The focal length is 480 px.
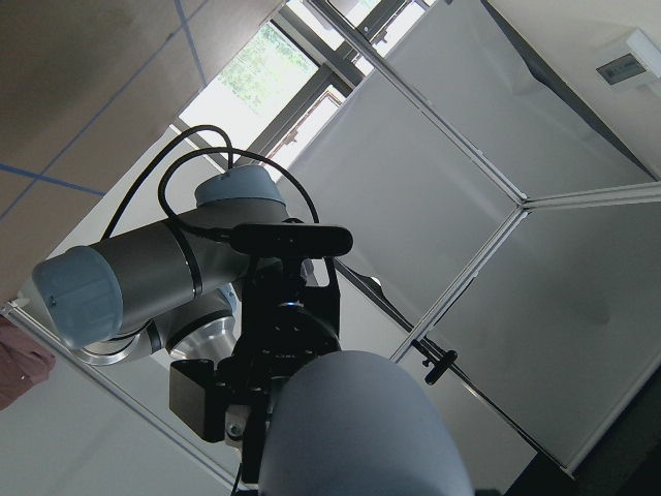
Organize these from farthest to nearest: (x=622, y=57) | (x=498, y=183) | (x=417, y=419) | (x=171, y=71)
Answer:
(x=622, y=57), (x=498, y=183), (x=171, y=71), (x=417, y=419)

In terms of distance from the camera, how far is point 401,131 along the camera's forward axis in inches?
99.29

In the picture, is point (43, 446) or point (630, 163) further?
point (630, 163)

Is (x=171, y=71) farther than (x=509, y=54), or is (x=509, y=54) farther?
(x=509, y=54)

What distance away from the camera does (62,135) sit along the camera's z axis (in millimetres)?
830

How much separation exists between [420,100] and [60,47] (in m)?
0.956

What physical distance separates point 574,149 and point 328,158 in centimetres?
141.2

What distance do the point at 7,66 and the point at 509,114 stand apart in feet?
8.373

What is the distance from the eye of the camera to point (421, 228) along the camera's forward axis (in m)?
2.569

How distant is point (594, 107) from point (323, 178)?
1.594 meters

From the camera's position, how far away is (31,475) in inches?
96.94

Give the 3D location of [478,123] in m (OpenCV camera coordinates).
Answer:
(0.817, -0.698, 2.644)

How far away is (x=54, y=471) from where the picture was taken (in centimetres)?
247.5

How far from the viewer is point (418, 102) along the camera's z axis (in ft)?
4.455

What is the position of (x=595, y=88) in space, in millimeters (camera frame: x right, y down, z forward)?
(1415, -864, 2554)

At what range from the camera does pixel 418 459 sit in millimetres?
167

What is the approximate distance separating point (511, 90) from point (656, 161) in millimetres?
933

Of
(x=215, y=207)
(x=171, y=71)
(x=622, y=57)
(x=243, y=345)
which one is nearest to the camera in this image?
(x=243, y=345)

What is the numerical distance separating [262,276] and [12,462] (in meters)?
2.825

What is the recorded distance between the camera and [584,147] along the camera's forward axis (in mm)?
2719

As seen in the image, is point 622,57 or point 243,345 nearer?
point 243,345

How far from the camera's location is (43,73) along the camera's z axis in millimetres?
655

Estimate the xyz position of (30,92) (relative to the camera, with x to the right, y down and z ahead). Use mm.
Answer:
(-416, -219, 663)
